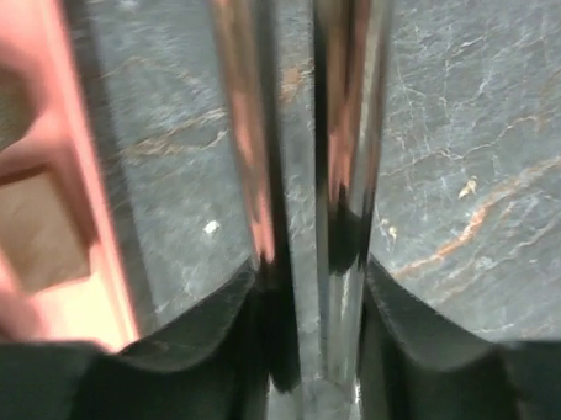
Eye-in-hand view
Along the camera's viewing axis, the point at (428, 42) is 6.4 inches out.
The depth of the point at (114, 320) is 7.2 inches.
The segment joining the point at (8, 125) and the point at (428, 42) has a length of 5.2 inches.
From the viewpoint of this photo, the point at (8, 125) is 5.0 inches away.
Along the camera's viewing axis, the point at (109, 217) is 6.4 inches out.
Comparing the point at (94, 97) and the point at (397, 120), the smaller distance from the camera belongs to the point at (94, 97).
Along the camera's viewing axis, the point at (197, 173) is 6.5 inches out.
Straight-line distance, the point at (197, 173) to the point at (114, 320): 2.5 inches.
